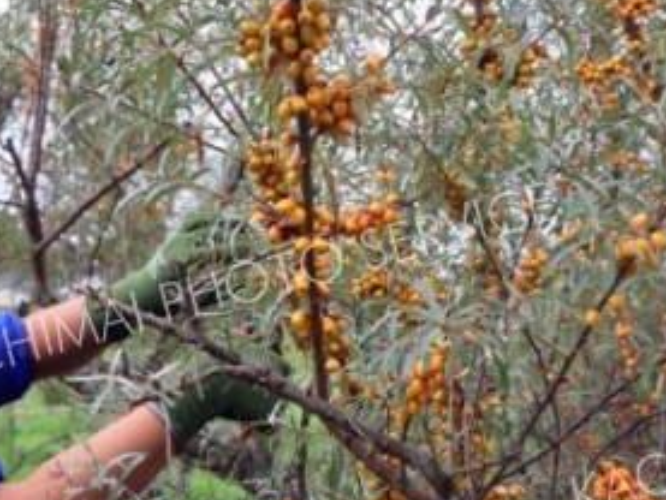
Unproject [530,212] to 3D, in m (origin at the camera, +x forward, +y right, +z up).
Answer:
(1.62, 0.22, 0.04)

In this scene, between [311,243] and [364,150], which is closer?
[311,243]

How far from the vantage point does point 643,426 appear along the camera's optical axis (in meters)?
1.89

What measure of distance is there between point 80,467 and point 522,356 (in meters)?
0.55

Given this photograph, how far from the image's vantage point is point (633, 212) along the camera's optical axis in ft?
4.95

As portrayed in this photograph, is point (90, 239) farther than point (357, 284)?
Yes

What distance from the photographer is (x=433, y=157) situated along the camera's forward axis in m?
1.76

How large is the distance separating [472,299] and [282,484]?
1.51 feet

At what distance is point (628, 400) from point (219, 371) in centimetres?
88

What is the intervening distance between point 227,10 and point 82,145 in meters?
1.35

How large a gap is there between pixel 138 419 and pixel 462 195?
482 mm

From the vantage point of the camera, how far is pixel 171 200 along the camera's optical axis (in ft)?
8.28

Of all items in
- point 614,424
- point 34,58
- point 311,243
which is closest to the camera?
point 311,243

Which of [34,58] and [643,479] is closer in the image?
[643,479]

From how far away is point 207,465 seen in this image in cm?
265

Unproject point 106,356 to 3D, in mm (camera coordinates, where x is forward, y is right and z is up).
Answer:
(2523, -396, -187)

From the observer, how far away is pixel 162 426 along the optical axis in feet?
5.78

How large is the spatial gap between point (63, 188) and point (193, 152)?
2480 mm

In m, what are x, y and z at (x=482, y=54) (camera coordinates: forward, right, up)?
(1.84, 0.19, 0.24)

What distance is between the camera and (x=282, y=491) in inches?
73.1

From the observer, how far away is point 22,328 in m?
2.53

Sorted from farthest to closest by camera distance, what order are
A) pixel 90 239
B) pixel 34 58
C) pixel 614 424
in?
1. pixel 90 239
2. pixel 34 58
3. pixel 614 424

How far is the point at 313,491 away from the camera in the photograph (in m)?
1.90
